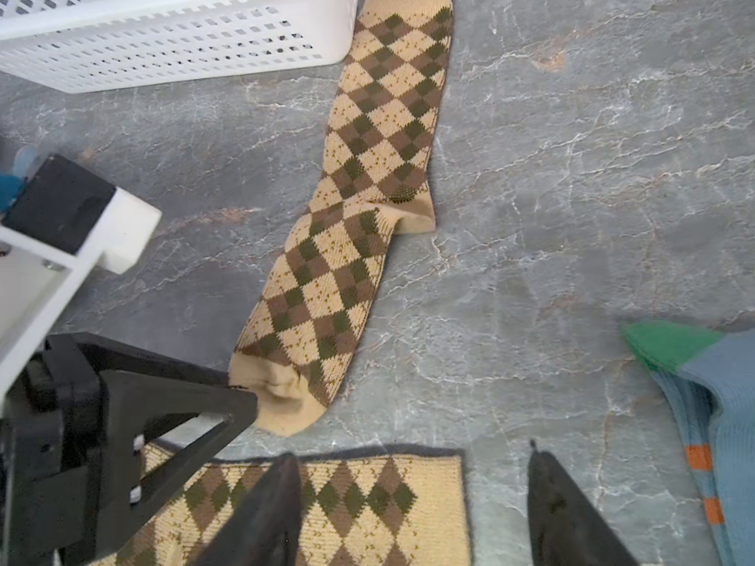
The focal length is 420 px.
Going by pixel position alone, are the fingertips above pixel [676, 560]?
Yes.
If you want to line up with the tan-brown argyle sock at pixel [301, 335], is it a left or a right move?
To grasp the tan-brown argyle sock at pixel [301, 335], the jaws have to slide left.
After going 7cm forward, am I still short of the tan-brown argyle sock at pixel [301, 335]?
yes
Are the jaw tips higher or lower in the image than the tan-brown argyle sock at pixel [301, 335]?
In the image, the jaw tips appear lower than the tan-brown argyle sock at pixel [301, 335].
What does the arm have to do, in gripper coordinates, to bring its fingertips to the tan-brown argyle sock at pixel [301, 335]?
The hand-frame displacement from the fingertips to the tan-brown argyle sock at pixel [301, 335] is 6.8cm left, 7.4cm down and 14.2cm forward.
